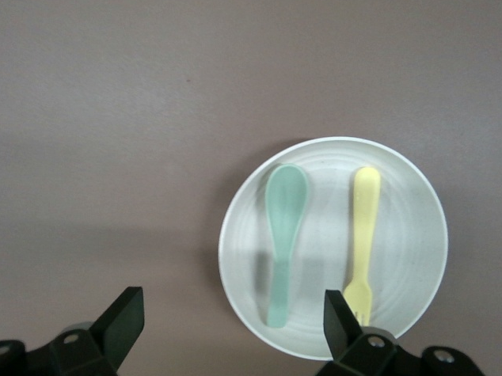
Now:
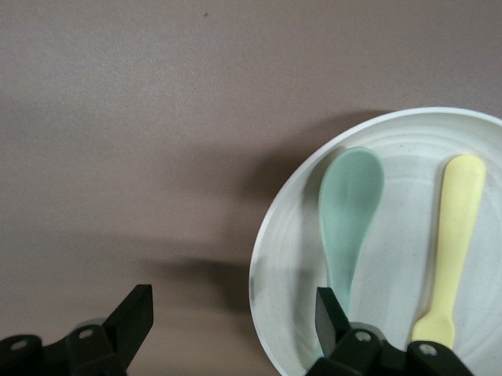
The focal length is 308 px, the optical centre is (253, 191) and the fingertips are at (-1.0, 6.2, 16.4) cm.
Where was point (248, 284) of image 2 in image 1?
[218, 262]
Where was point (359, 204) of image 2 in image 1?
[294, 204]
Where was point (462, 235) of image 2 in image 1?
[368, 223]
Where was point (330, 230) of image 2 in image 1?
[275, 222]
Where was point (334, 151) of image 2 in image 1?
[274, 166]
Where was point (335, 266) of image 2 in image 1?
[280, 248]
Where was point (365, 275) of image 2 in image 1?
[305, 254]
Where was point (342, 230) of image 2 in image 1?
[283, 222]
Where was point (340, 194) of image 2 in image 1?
[279, 197]
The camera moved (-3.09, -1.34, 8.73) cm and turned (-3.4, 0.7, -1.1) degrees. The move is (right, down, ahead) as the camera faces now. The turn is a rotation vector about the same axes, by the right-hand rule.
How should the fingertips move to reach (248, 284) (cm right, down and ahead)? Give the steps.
In image 1: (218, 262)
Lens distortion: small
Without the rotation = (218, 262) rotated by (3.4, -0.7, 1.1) degrees = (213, 242)
Disparity in y = 242 − 284 = -42 px
Pixels from centre = 242 − 191 = 51 px
Depth = (focal length × move down − pixels from centre × move ahead) / disparity = (308 × (-1.34) − 51 × 8.73) / (-42) = (-412.72 − 445.23) / (-42) = -857.95 / (-42) = 20.4 cm
Right of the camera = (x − centre x) × depth / focal length = (248 − 253) × 20.4 / 308 = -0.3 cm
Down from the camera = (y − centre y) × depth / focal length = (284 − 191) × 20.4 / 308 = 6.2 cm
Offset = (right, down, depth) − fingertips = (-0.3, 6.2, 20.4) − (-1.0, 6.2, 16.4) = (0.7, 0.0, 4.0) cm
Is that point where the fingertips would close? no
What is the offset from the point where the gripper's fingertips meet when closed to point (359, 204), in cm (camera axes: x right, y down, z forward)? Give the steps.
In image 1: (294, 204)
Lens distortion: small
Without the rotation = (294, 204) rotated by (3.4, -0.7, 1.1) degrees = (290, 186)
Disparity in x = 290 − 359 = -69 px
Pixels from centre = 290 − 253 = 37 px
Depth = (focal length × move right − pixels from centre × move ahead) / disparity = (308 × (-3.09) − 37 × 8.73) / (-69) = (-951.72 − 323.01) / (-69) = -1274.73 / (-69) = 18.5 cm
Right of the camera = (x − centre x) × depth / focal length = (359 − 253) × 18.5 / 308 = 6.4 cm
Down from the camera = (y − centre y) × depth / focal length = (204 − 191) × 18.5 / 308 = 0.8 cm
Offset = (right, down, depth) − fingertips = (6.4, 0.8, 18.5) − (-1.0, 6.2, 16.4) = (7.4, -5.4, 2.1) cm
Is that point where the fingertips would close? no
